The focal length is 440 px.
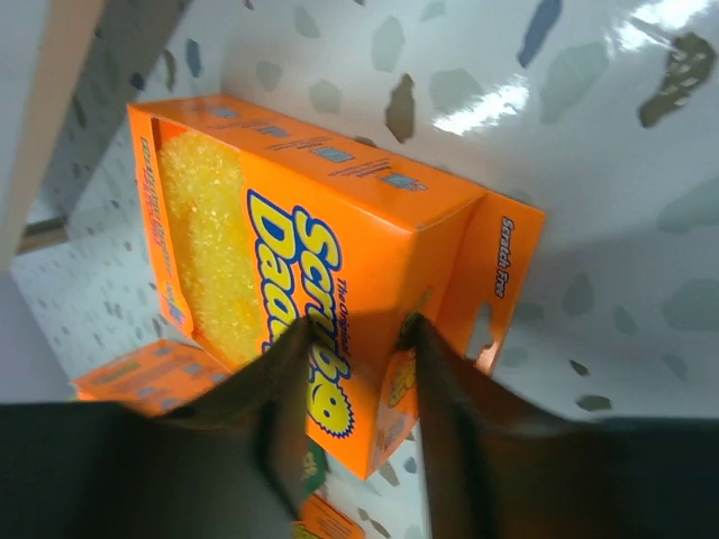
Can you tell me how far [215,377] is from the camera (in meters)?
0.271

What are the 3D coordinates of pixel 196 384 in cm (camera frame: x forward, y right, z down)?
(26.5, -10.4, 6.5)

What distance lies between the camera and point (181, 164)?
0.160 meters

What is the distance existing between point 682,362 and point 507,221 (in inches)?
2.34

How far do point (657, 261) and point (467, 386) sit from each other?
65mm

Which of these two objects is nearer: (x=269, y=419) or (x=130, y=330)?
(x=269, y=419)

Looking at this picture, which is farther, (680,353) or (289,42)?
(289,42)

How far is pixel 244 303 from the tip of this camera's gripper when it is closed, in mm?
50

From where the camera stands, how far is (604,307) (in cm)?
12.4

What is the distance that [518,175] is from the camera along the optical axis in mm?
126

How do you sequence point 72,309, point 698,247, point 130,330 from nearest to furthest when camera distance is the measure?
point 698,247, point 130,330, point 72,309

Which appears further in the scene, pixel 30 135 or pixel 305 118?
pixel 30 135

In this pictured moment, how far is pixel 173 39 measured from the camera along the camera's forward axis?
20.1 cm

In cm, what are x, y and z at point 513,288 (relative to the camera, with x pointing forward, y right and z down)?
(13.6, 4.5, 0.4)

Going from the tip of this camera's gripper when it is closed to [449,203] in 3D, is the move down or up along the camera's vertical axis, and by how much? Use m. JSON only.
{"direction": "up", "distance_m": 0.037}

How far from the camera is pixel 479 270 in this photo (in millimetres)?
139

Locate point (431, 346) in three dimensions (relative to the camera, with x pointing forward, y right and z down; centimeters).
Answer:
(11.3, 1.6, 1.8)

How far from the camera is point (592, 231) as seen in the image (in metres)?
0.119

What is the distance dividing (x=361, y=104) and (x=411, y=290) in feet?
0.237

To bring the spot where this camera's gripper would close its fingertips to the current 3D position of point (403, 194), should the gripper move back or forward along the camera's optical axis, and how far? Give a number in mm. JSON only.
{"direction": "back", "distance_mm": 32}

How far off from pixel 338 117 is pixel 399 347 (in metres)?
0.086

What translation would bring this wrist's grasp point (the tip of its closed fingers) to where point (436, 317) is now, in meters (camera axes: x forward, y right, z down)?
(0.000, 0.024, -0.004)

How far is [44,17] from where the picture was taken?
13.2 centimetres

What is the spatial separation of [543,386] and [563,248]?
1.95 inches

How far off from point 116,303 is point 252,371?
0.352 meters

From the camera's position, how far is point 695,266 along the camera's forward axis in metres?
0.107

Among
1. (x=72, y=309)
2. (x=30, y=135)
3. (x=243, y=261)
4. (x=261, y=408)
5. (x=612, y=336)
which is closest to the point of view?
(x=261, y=408)
